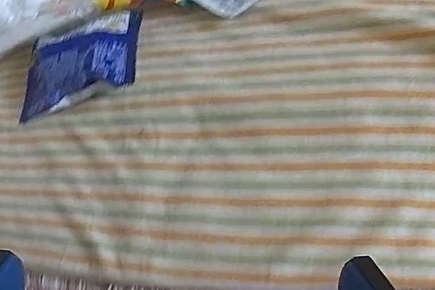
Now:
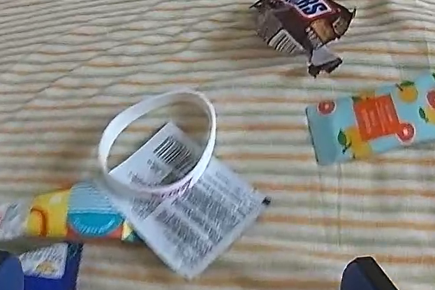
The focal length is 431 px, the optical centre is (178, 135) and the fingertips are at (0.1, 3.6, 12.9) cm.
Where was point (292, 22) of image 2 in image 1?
out of view
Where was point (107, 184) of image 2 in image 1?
out of view
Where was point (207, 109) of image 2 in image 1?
out of view
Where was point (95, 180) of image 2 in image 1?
out of view
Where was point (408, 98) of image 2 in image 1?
out of view
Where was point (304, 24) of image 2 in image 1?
out of view
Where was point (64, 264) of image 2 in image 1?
[128, 23]
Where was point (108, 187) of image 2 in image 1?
out of view
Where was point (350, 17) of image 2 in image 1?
out of view
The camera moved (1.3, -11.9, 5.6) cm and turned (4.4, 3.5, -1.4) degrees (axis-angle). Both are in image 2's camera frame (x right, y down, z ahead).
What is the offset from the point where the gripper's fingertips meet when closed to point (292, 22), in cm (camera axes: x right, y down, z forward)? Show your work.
Same point in image 1: out of view, so can't triangulate
Estimated depth ≈ 24.4 cm
Right of the camera ≈ 6.8 cm
Down from the camera ≈ -6.7 cm
Offset = (right, down, depth) - fingertips = (6.8, -6.7, 24.4) - (0.1, 3.6, 12.9) = (6.7, -10.3, 11.5) cm
Between the fingers? no
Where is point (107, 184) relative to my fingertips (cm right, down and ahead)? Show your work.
Same point in image 1: out of view, so can't triangulate
Estimated depth ≈ 23.5 cm
Right of the camera = (x - centre x) * depth / focal length = (107 - 178) * 23.5 / 431 = -3.9 cm
Down from the camera = (y - centre y) * depth / focal length = (184 - 135) * 23.5 / 431 = 2.7 cm
Offset = (right, down, depth) - fingertips = (-3.9, 2.7, 23.5) - (0.1, 3.6, 12.9) = (-4.0, -0.9, 10.6) cm
Between the fingers? no
